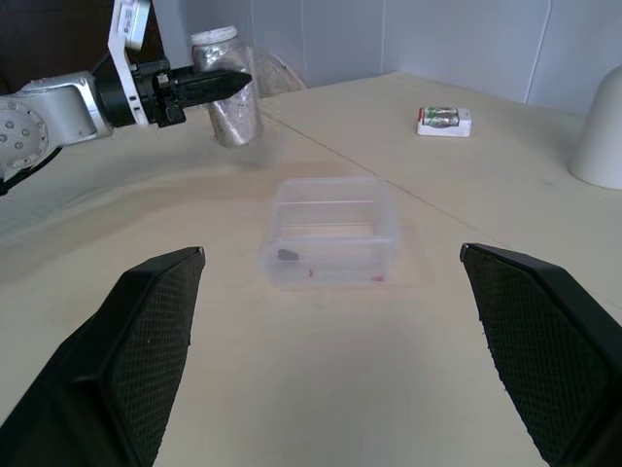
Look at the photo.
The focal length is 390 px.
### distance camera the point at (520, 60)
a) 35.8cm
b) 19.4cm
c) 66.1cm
c

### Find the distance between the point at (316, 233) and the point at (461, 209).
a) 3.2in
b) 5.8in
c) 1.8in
b

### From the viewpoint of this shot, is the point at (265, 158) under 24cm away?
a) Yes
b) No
b

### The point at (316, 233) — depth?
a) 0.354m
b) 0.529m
a

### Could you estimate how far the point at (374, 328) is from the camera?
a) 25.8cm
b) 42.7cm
a

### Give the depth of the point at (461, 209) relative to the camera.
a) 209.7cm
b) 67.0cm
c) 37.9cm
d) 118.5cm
c

